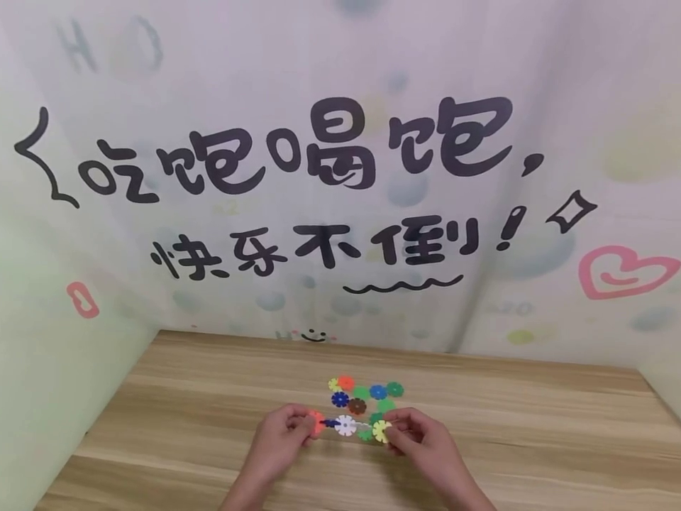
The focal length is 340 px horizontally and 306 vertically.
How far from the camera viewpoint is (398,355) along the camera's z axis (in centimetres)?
74.5

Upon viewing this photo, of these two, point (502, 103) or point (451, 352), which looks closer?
point (502, 103)

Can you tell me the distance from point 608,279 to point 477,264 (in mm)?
213

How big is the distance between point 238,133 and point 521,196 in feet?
1.31

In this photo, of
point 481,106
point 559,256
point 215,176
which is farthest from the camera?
point 559,256

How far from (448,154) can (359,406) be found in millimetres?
491

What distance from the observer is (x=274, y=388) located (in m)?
0.65

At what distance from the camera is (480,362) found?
0.74 meters

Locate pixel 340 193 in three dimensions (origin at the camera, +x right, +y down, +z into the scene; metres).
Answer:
(0.000, -0.101, 0.501)

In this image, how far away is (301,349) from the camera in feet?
2.43

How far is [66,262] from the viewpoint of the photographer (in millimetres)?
496

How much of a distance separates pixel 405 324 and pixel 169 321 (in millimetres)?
511

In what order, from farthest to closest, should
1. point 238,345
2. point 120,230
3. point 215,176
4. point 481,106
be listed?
point 238,345 → point 120,230 → point 215,176 → point 481,106

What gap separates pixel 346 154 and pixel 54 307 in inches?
21.16

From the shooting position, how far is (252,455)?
42.9 cm

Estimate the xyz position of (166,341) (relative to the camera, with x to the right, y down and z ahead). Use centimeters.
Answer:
(-40.2, 22.0, 74.3)

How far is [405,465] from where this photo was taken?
54.8cm

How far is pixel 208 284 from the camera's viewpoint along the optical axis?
0.64m

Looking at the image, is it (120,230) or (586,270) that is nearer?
(120,230)

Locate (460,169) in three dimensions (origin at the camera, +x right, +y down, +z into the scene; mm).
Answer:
(153, -123, 462)

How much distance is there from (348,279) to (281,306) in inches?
6.55

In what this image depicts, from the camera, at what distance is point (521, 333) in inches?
27.72

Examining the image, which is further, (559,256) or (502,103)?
(559,256)
